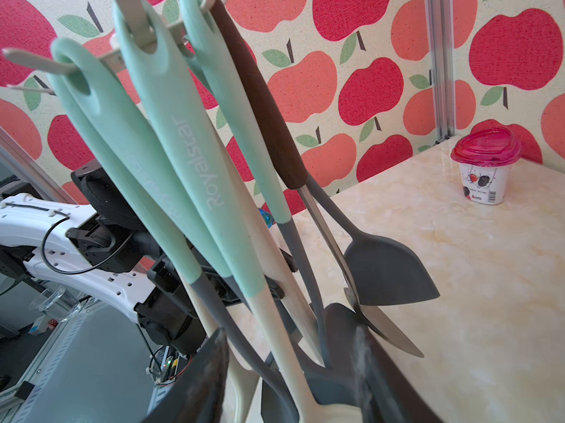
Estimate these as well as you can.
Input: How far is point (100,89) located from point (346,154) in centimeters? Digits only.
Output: 67.6
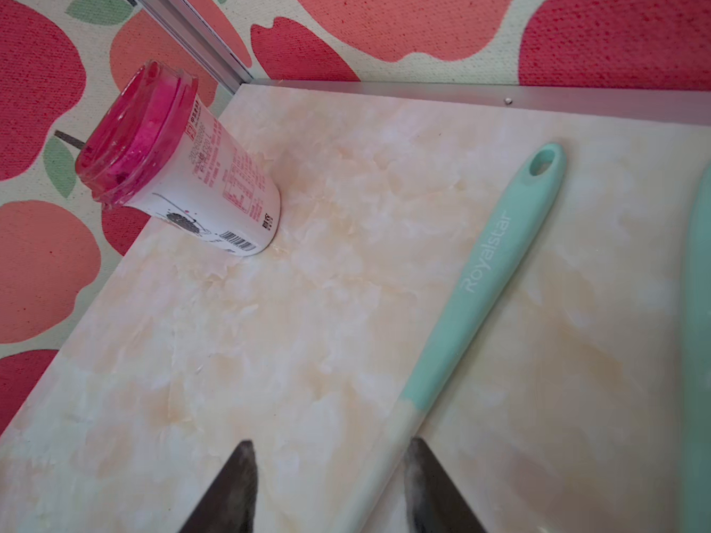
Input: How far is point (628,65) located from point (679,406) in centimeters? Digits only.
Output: 14.3
